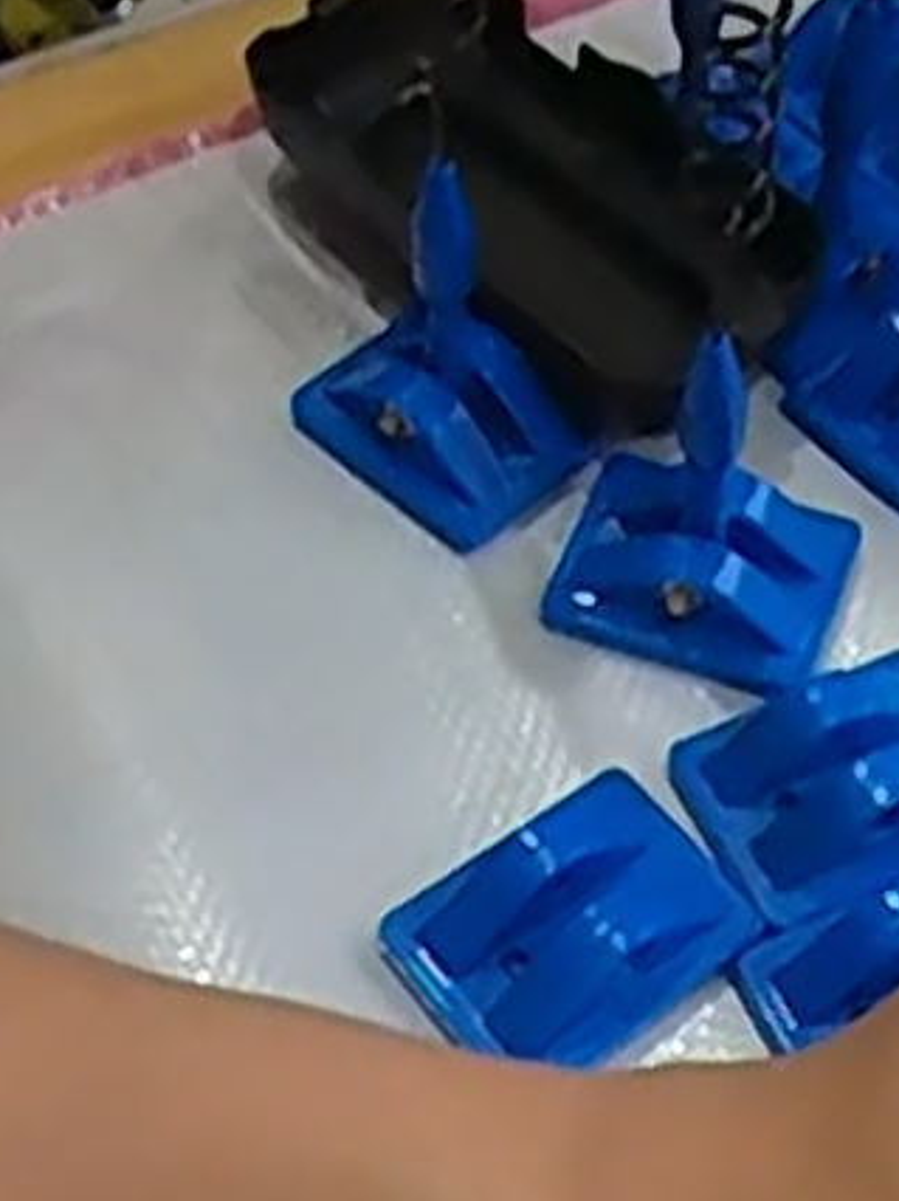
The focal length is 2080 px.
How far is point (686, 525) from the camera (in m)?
0.298
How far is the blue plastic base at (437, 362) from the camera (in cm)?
33.5
